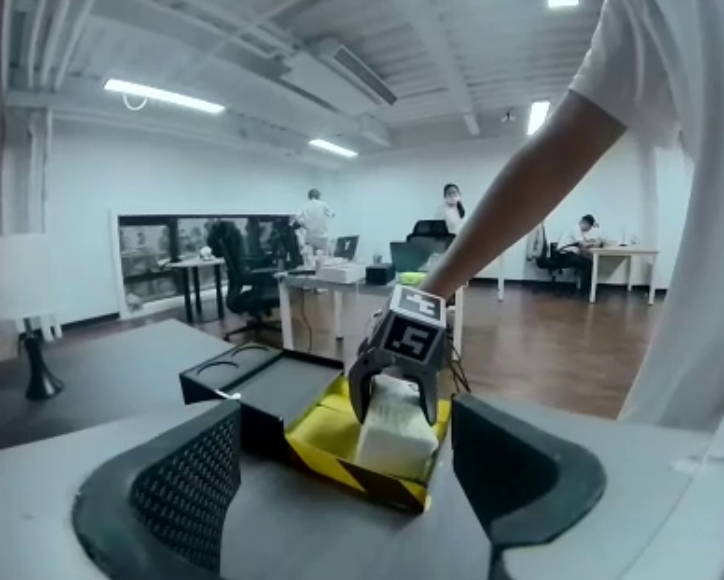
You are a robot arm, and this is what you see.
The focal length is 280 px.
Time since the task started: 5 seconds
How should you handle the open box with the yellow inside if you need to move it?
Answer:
Keep it level and grip it gently.
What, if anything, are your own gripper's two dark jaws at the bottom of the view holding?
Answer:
My own gripper's jaws are open and aren't holding anything.
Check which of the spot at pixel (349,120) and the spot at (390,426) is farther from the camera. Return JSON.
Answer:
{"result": "spot at pixel (349,120)"}
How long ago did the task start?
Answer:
The task started 5 seconds ago.
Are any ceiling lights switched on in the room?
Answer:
Yes, several are on.
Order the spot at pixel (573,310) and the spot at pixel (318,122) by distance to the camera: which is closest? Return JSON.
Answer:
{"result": "spot at pixel (573,310)"}
